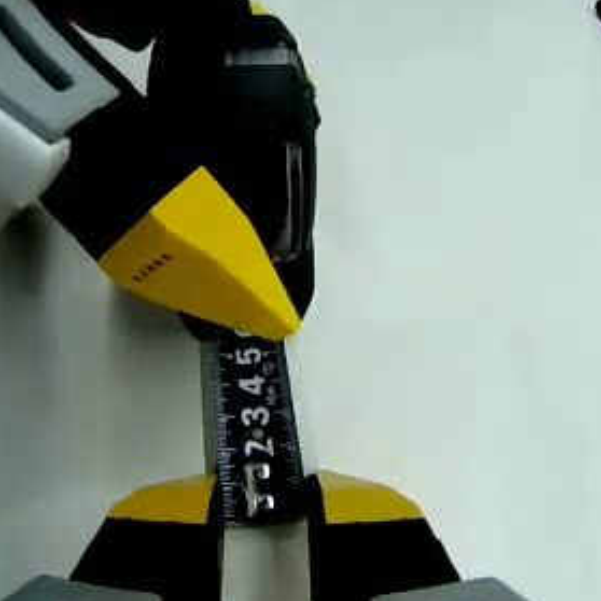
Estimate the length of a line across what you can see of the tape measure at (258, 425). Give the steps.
True size ≈ 2.5 cm
Opposite edges: (207, 433), (294, 420)
Apparent size = √((294 - 207)² + (433 - 420)²) = 88 px
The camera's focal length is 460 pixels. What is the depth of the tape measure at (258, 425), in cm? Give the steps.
Depth = focal length · true size / apparent size = 460 · 2.5 / 88 = 13.1 cm
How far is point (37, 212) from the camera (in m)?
0.193
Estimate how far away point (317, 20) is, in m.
0.292
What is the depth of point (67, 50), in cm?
8.4
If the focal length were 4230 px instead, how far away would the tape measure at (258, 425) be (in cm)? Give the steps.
Depth = focal length · true size / apparent size = 4230 · 2.5 / 88 = 120.2 cm
